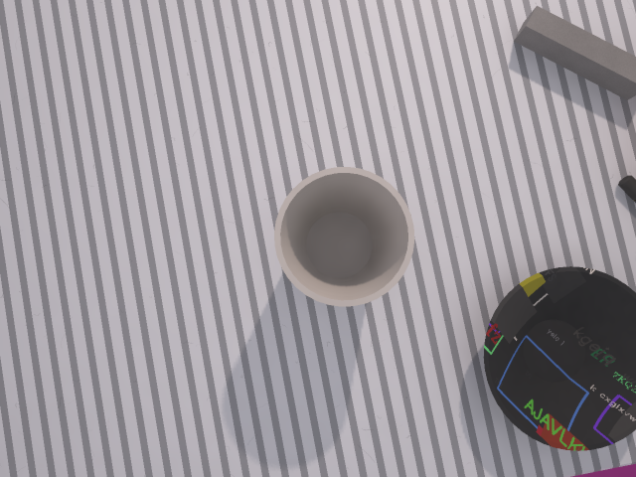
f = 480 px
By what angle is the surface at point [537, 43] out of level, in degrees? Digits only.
90

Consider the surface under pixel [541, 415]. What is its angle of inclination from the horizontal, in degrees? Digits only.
39

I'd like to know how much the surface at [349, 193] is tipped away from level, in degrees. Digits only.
82

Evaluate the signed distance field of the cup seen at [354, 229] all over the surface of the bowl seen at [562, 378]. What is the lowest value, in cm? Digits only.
7

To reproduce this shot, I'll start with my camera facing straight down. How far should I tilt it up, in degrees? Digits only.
4

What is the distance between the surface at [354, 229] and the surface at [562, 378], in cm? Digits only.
16

